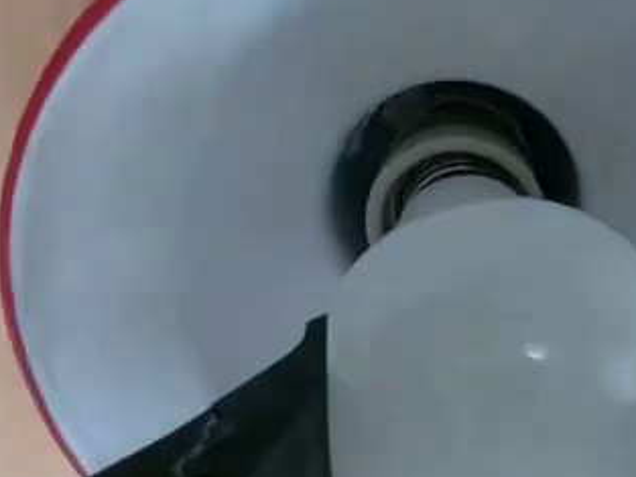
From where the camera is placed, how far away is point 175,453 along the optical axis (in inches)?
2.63

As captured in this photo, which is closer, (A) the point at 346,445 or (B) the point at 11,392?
(A) the point at 346,445

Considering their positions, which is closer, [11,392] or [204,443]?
[204,443]

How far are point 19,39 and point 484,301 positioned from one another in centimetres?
16.3

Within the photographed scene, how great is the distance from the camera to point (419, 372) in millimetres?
79

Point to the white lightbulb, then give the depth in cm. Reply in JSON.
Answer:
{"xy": [506, 388], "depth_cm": 7.7}

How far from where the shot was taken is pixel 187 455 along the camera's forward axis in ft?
0.216

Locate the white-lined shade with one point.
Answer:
(173, 216)

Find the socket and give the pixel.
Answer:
(448, 143)

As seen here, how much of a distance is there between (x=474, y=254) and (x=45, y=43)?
0.156 metres

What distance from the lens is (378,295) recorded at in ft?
0.271

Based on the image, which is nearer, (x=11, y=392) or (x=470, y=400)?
(x=470, y=400)

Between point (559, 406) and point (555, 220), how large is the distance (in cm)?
2.4

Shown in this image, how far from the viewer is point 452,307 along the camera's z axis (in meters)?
0.079

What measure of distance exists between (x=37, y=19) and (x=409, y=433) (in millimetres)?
163

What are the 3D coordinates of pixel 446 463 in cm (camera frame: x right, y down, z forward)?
(1.6, 2.8, 7.8)

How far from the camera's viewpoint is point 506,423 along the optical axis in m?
0.077

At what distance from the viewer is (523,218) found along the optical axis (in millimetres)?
81

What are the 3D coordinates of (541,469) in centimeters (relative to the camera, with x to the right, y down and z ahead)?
(2.7, 2.8, 7.6)

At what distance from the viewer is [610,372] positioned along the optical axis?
0.074 meters
